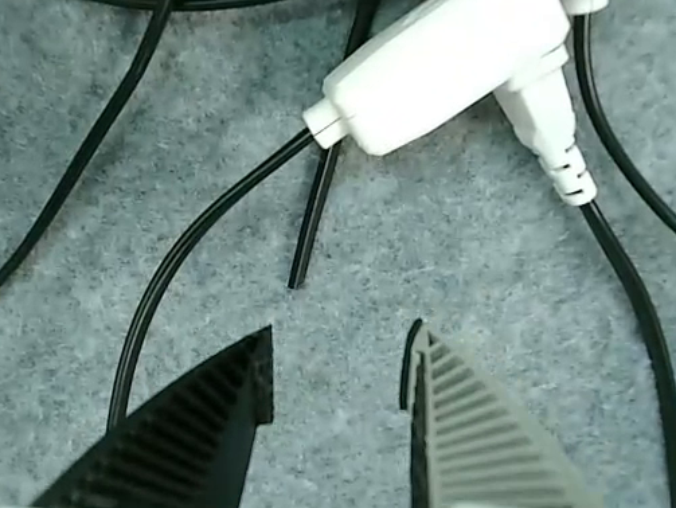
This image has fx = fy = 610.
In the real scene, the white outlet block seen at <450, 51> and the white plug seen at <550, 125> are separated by 1.2 inches, point to point.
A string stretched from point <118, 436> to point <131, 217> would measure 3.4 inches.
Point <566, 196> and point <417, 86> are 2.0 inches apart.
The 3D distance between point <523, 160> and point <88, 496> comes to 5.1 inches.
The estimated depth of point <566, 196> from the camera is 6.0 inches.
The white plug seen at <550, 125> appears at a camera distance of 5.5 inches.
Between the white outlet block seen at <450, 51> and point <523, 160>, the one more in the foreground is the white outlet block seen at <450, 51>.
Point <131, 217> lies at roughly 6.5 inches from the camera.
